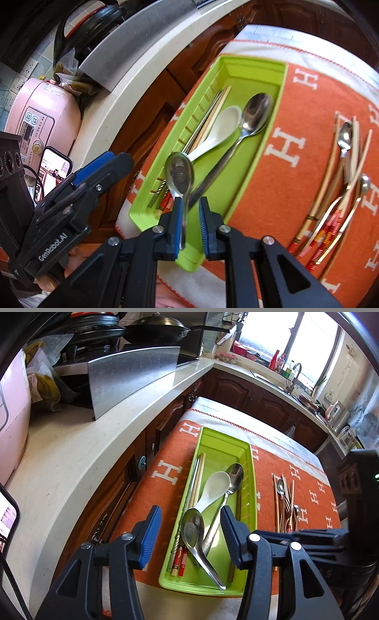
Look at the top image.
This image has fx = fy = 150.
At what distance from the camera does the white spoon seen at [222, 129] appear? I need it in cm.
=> 19.2 centimetres.
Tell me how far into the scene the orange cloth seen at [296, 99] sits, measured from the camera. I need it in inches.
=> I'd estimate 6.4 inches.
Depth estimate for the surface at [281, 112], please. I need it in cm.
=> Roughly 17.2 centimetres.
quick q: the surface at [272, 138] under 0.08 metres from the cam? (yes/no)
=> No
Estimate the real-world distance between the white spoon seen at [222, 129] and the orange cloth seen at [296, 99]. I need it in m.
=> I'd say 0.133 metres.
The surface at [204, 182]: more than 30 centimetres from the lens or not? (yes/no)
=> No
